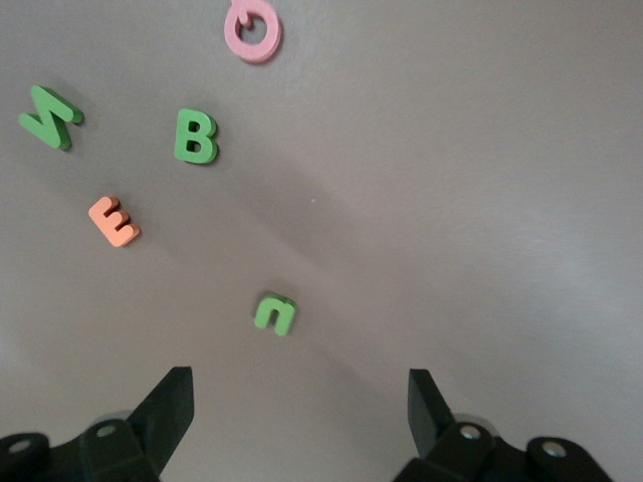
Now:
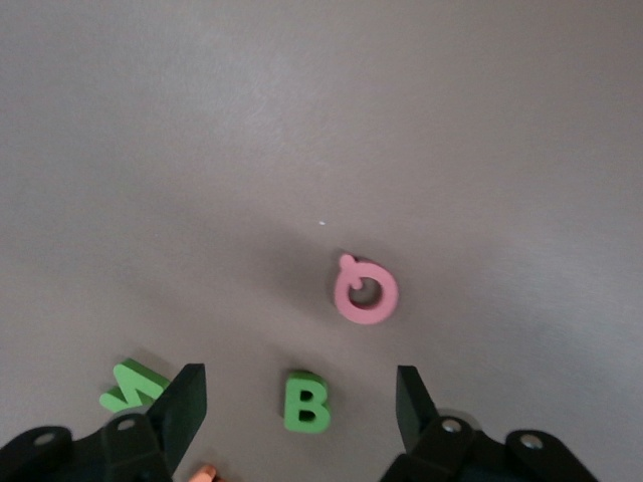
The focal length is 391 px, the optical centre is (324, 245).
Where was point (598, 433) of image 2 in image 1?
[449, 191]
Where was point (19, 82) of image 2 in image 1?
out of view
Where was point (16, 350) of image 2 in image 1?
out of view
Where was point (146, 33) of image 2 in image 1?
out of view
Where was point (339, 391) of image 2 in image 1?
[226, 131]
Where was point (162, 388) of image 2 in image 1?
[72, 112]
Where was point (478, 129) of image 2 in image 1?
out of view
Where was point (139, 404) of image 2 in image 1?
[52, 126]
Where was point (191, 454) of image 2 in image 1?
[98, 184]
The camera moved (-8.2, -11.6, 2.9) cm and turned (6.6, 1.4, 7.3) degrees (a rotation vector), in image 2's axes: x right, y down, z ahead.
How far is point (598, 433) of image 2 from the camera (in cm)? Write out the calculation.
Match in image 1: (449, 191)
Lens distortion: small
Corrected for the turn = (449, 191) rotated by (-6.6, -1.4, -7.3) degrees = (432, 222)
Parallax in y = 222 − 433 = -211 px
Pixels from centre = 222 − 245 = -23 px
Depth = (focal length × move down − pixels from centre × move ahead) ÷ parallax = (391 × (-11.6) − (-23) × 2.9) ÷ (-211) = (-4535.6 − (-66.7)) ÷ (-211) = -4468.9 ÷ (-211) = 21.2 cm
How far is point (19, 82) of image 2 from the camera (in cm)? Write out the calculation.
Match in image 1: out of view, so can't triangulate
Estimated depth ≈ 20.9 cm
